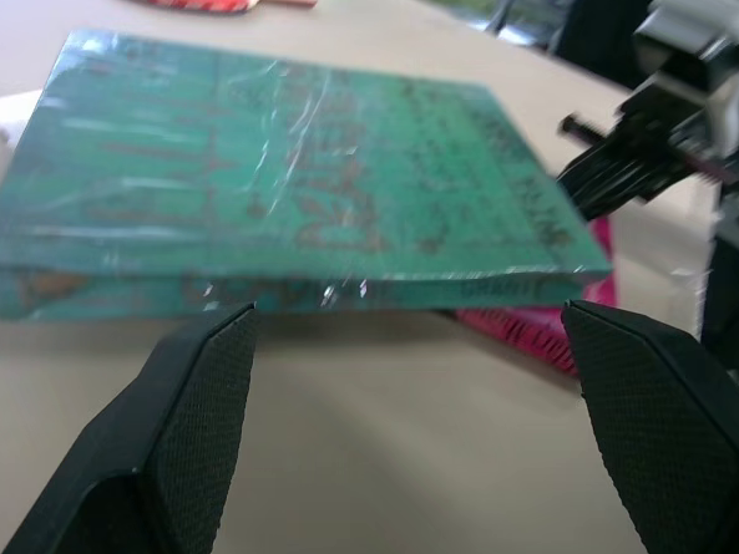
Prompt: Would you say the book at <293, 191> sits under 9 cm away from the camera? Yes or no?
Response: No

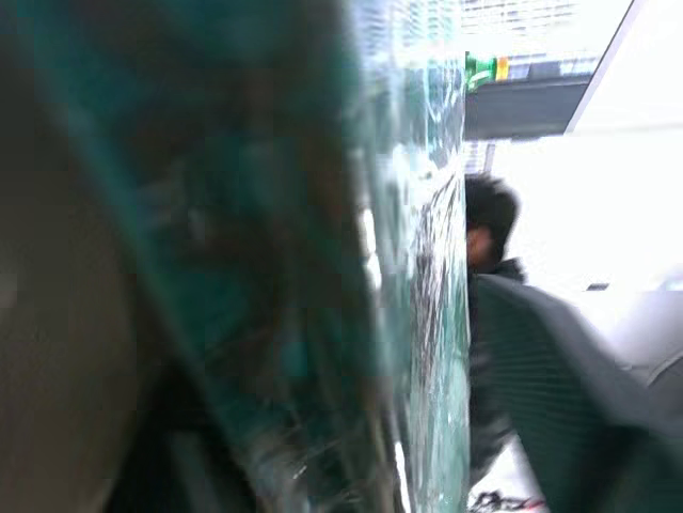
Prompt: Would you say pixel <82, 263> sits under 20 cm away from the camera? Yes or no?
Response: Yes

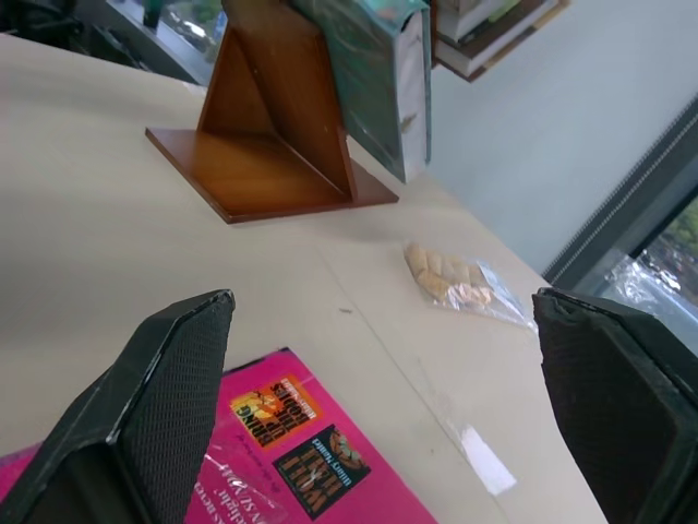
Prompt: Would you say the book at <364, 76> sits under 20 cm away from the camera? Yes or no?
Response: No

